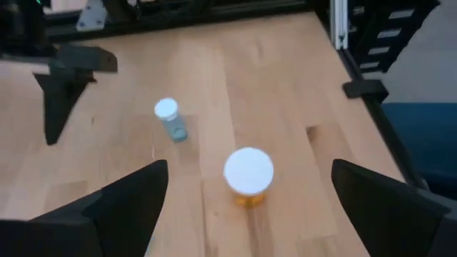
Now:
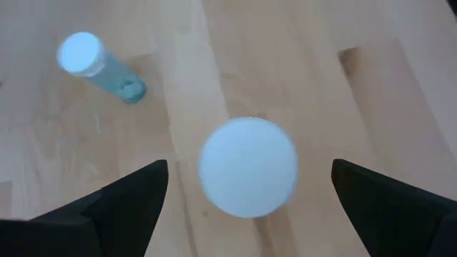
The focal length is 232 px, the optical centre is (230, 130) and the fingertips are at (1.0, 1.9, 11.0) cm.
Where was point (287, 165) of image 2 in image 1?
[268, 174]
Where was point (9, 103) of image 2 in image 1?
[97, 133]
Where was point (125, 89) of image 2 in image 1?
[176, 133]
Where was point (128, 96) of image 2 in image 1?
[176, 137]
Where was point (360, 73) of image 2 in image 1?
[318, 140]
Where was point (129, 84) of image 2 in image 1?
[179, 130]
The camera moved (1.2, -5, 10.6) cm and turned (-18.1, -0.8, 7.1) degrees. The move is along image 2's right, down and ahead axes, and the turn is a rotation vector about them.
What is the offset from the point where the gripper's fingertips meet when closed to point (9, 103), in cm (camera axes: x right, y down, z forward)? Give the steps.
Match in image 1: (97, 133)
Lens distortion: small
With the camera's turn undone = (97, 133) rotated by (18.1, 0.8, -7.1) degrees = (93, 75)
Shift in x = 93 − 9 = 84 px
Pixels from centre = 93 − 230 = -137 px
Depth = (focal length × move right − pixels from centre × move ahead) / shift = (232 × 1.2 − (-137) × 10.6) / 84 = (278.4 − (-1452.2)) / 84 = 1730.6 / 84 = 20.6 cm
Right of the camera ≈ -19.9 cm
Down from the camera ≈ -2.5 cm
From the fingertips = (right, down, depth) − fingertips = (-19.9, -2.5, 20.6) − (1.0, 1.9, 11.0) = (-20.9, -4.4, 9.6) cm
If I closed now, would that point be between the fingertips? no
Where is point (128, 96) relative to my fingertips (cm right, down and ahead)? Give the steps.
Match in image 1: (176, 137)
Lens distortion: small
With the camera's turn undone = (176, 137) rotated by (18.1, 0.8, -7.1) degrees = (174, 69)
Shift in x = 174 − 128 = 46 px
Pixels from centre = 174 − 230 = -56 px
Depth = (focal length × move right − pixels from centre × move ahead) / shift = (232 × 1.2 − (-56) × 10.6) / 46 = (278.4 − (-593.6)) / 46 = 872 / 46 = 19.0 cm
Right of the camera = (x − centre x) × depth / focal length = (128 − 230) × 19.0 / 232 = -8.4 cm
Down from the camera = (y − centre y) × depth / focal length = (96 − 130) × 19.0 / 232 = -2.8 cm
From the fingertips = (right, down, depth) − fingertips = (-8.4, -2.8, 19.0) − (1.0, 1.9, 11.0) = (-9.4, -4.7, 8.0) cm
If I closed now, would that point be between the fingertips? no
